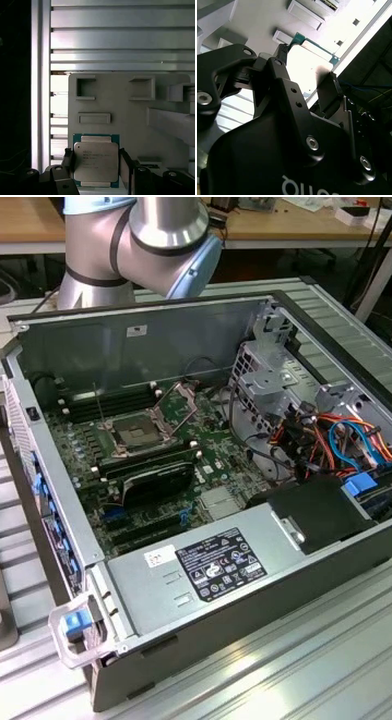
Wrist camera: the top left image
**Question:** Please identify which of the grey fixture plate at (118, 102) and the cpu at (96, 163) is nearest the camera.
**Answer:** cpu

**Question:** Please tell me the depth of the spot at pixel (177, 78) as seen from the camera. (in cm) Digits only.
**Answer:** 29.8

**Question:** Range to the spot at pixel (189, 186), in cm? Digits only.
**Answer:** 9.5

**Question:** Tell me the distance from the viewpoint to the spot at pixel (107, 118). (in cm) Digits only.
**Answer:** 28.0

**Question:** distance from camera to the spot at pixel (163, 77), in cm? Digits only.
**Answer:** 29.7

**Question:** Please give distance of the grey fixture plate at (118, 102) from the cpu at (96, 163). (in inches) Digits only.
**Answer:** 6.1

